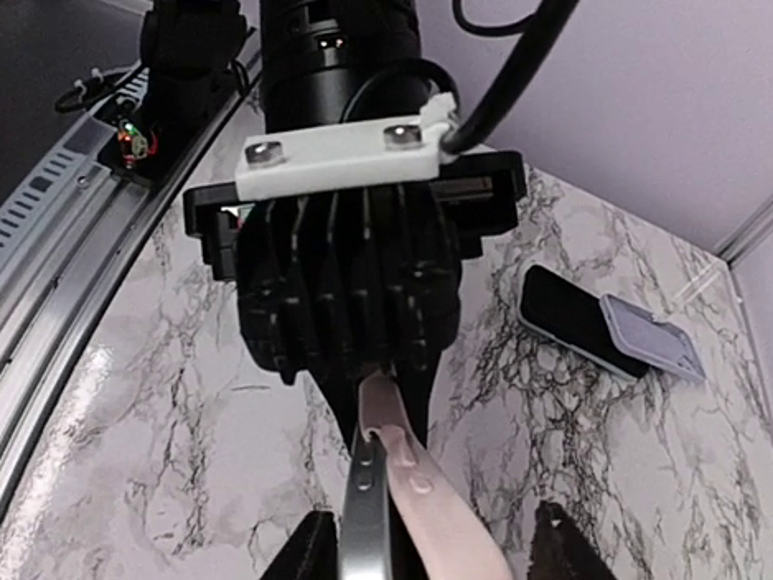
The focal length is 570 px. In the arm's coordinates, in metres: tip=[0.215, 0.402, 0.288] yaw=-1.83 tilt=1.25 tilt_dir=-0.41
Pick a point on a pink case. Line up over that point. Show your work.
Pink case: pixel (459, 552)
Spot straight below the gripper: (434, 537)
Offset right in the picture ~ -0.005 m (as if seen from straight overhead; perspective puts the point's pixel right of the landing spot)
Offset up in the picture ~ -0.009 m
Picture right, in the arm's axes = (cos(yaw), sin(yaw)) = (cos(-1.83), sin(-1.83)) = (-0.256, -0.967)
Picture up, in the arm's axes = (-sin(yaw), cos(yaw)) = (0.967, -0.256)
Move = offset right * picture right + offset up * picture up = -0.005 * (-0.256, -0.967) + (-0.009) * (0.967, -0.256) = (-0.007, 0.007) m
Goal = tip + move = (0.215, 0.402) + (-0.007, 0.007) = (0.208, 0.409) m
Distance to move = sqrt((-0.007)**2 + 0.007**2) = 0.010 m
Lined up before moving (within 0.02 m)? 0.010 < 0.02, so yes
